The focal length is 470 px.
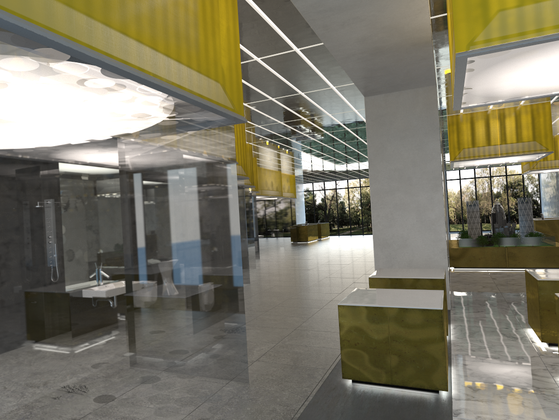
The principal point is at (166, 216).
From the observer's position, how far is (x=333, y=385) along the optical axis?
6623 mm

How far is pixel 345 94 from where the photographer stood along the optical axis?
13.7m

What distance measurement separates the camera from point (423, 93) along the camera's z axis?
11.3 metres

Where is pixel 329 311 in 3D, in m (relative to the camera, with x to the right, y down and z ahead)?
(4.05, 2.35, 11.55)

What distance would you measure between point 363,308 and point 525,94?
4.47 metres

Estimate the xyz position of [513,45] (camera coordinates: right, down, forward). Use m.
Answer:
(3.75, -1.85, 5.02)

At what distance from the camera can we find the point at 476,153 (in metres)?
17.3

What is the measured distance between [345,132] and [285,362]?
15.1m

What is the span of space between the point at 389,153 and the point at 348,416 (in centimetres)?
807

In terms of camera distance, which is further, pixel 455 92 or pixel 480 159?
pixel 480 159

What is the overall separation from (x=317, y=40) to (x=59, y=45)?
7237mm

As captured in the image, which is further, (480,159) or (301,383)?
(480,159)

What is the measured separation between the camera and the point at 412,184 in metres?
11.4

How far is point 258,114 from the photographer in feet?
51.7

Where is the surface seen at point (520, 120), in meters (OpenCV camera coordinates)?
(12.63, -3.43, 16.60)

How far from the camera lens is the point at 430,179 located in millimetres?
11233

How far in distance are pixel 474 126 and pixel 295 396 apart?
15.8m

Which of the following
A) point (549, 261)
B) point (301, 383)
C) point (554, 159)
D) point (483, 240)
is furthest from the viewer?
point (554, 159)

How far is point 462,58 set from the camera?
534cm

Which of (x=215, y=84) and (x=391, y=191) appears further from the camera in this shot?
(x=391, y=191)

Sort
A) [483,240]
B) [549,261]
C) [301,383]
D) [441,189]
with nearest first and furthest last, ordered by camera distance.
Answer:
[301,383], [441,189], [549,261], [483,240]

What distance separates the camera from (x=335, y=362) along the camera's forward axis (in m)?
7.60

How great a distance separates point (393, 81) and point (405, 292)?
18.7ft
